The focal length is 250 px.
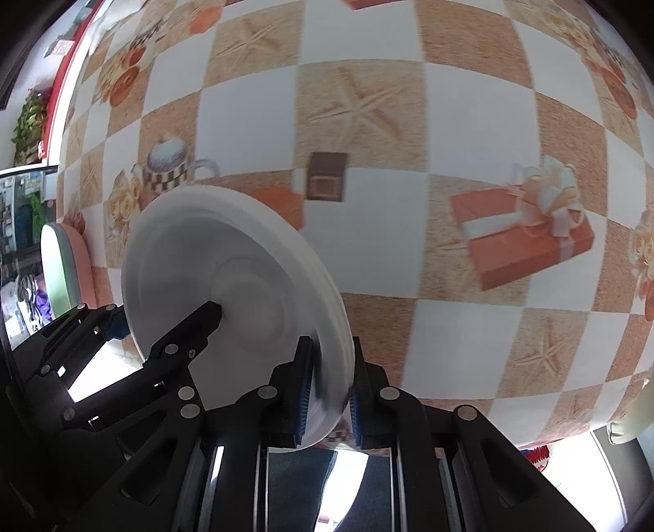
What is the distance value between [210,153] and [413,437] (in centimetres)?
21.5

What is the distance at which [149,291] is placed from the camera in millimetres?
130

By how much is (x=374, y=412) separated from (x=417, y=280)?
0.375 ft

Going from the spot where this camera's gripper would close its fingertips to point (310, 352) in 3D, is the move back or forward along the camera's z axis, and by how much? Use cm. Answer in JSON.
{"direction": "back", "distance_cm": 2.5}

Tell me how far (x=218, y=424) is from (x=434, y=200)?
0.551 feet

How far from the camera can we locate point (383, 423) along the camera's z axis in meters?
0.07

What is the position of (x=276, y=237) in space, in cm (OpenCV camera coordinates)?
(-1.7, -1.4, 7.9)

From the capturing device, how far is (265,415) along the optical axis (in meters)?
0.07

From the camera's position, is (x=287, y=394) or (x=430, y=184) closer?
(x=287, y=394)

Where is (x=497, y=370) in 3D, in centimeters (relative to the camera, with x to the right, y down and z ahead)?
(14.5, 7.7, 17.4)

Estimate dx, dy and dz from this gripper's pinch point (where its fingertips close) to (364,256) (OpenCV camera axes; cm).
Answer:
(2.2, -5.4, 4.0)

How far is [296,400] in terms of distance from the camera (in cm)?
7.5

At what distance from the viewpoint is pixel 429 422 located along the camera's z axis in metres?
0.07

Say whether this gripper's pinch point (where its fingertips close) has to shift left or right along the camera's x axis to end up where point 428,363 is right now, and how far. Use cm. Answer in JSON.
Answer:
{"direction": "right", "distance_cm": 7.6}

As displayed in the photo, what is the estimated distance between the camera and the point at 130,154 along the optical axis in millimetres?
174

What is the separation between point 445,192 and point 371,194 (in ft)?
0.17

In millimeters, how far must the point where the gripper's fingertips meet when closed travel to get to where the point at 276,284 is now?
47

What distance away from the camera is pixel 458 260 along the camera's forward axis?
159mm

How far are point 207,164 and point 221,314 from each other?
0.390ft

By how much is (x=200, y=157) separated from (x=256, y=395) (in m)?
0.18

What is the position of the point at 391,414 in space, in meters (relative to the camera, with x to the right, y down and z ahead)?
(0.019, 0.041, 0.070)

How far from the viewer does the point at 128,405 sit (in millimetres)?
70

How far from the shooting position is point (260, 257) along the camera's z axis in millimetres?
130

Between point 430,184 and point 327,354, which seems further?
point 430,184

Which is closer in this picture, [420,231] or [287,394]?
[287,394]
